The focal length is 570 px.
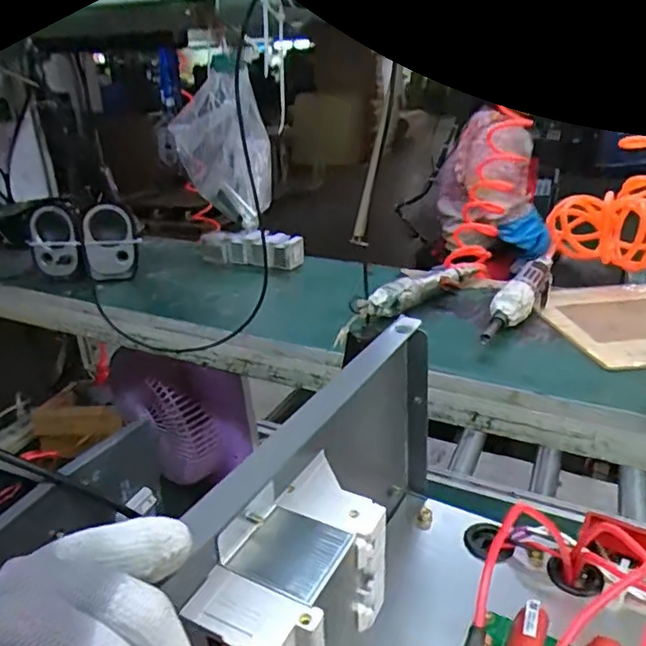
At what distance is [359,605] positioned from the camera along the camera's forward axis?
232 mm

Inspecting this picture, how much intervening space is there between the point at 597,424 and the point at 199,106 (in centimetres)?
76.0

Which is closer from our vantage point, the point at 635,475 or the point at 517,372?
the point at 517,372

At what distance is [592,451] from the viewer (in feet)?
1.799

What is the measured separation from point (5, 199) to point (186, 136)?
357 millimetres

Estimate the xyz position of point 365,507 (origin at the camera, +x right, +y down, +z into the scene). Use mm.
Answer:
(17, 75, 230)

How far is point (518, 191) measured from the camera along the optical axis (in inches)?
62.60

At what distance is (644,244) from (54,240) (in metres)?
0.828

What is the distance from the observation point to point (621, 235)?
0.825 m

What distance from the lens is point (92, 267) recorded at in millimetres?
842

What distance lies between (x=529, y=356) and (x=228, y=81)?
0.644m

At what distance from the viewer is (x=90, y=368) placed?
137.4cm

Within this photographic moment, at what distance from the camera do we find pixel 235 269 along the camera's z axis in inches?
35.45

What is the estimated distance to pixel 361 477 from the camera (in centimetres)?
36.4

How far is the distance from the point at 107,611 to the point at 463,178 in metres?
1.602

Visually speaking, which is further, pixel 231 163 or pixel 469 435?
pixel 469 435

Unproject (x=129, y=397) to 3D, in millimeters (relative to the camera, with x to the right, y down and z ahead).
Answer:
(-324, 124, 956)

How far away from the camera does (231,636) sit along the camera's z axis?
180 millimetres

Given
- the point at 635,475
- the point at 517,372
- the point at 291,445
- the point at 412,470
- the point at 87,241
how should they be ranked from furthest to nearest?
the point at 635,475, the point at 87,241, the point at 517,372, the point at 412,470, the point at 291,445

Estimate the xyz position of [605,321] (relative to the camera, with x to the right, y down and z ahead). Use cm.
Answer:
(35.9, -0.2, 72.4)

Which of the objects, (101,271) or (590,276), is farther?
(590,276)

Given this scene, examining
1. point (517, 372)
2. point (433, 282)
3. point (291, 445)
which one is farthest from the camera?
point (433, 282)

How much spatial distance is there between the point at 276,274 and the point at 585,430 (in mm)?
505
